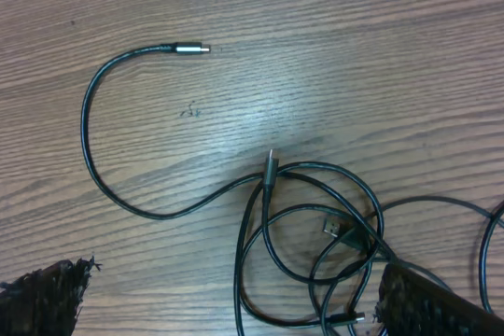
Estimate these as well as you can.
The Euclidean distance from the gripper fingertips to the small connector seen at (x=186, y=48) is 0.223 meters.
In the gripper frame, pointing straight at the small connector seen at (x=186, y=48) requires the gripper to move up.
